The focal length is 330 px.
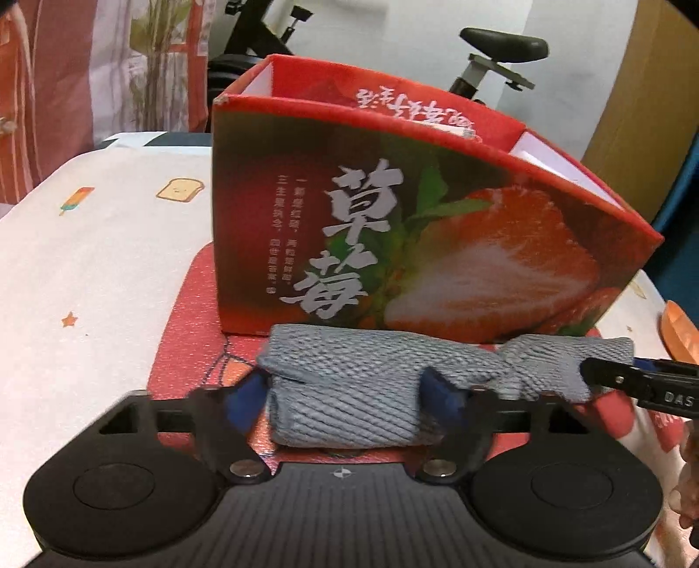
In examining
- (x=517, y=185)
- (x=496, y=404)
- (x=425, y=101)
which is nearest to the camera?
(x=496, y=404)

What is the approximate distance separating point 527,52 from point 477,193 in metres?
0.77

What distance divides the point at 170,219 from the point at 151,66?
38.2 centimetres

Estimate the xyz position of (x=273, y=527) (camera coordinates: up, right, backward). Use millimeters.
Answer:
(-38, -11, -42)

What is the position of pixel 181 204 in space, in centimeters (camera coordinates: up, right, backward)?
(7.9, -14.1, -25.3)

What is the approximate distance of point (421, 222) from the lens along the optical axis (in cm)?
13.3

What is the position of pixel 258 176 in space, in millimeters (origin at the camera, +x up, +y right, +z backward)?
(43, -31, -110)

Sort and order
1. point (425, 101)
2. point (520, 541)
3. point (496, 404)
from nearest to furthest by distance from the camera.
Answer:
point (520, 541), point (496, 404), point (425, 101)

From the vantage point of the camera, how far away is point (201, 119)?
0.61 m

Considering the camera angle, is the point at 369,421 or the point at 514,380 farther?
the point at 514,380

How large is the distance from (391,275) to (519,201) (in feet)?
0.23

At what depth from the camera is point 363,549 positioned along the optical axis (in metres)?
0.04

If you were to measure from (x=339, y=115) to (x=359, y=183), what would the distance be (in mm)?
28

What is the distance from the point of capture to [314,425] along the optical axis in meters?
0.12

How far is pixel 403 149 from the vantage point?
0.11 metres

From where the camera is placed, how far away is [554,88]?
0.62 metres

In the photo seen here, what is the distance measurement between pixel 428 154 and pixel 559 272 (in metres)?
0.12

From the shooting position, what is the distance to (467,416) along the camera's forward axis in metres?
0.08

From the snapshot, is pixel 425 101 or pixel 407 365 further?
pixel 425 101

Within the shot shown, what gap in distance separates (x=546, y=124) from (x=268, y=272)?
92.2cm

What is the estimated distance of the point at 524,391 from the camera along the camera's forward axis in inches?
6.05

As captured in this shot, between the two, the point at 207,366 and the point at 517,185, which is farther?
the point at 207,366

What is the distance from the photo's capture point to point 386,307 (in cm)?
16.9
